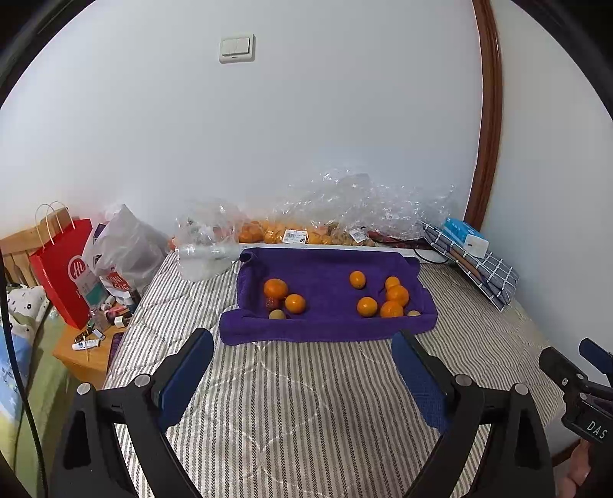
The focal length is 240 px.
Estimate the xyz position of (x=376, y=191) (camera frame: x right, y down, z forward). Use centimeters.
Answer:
(20.2, -19.9, 59.5)

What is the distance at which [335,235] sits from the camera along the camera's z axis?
1.903 ft

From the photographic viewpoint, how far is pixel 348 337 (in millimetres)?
345

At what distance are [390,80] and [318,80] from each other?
20.6 cm

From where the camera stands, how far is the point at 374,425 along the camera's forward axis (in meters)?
0.231

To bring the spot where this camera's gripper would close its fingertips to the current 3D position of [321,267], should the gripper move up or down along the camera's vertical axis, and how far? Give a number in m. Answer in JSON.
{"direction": "up", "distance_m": 0.029}

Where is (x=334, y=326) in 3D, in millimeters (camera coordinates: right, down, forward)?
(48, 90, 336)

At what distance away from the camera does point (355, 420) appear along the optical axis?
0.783ft

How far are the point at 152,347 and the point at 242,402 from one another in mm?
175

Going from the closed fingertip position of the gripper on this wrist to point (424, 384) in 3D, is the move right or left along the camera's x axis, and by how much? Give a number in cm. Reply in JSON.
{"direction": "right", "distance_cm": 4.9}

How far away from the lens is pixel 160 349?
12.01 inches

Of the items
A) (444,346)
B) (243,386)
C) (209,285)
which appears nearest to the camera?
(243,386)

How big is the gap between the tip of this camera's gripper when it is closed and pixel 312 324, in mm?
209

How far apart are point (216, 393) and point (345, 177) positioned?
0.580m

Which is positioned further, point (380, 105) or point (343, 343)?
point (380, 105)

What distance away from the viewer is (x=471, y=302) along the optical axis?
428mm

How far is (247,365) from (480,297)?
0.528 meters

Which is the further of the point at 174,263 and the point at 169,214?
the point at 169,214

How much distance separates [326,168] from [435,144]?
0.363 m

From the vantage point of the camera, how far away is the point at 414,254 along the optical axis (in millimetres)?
534

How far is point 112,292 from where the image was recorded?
55.5 cm

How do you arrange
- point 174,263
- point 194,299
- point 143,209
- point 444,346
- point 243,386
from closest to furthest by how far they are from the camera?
point 243,386
point 444,346
point 194,299
point 174,263
point 143,209

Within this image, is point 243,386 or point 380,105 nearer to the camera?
point 243,386

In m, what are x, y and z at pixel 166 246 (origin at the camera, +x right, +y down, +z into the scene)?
(-0.426, -0.057, 0.652)

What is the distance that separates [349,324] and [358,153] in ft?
1.530

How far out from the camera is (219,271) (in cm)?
41.2

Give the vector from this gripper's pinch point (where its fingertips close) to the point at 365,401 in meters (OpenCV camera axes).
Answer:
(0.082, 0.142, 0.132)
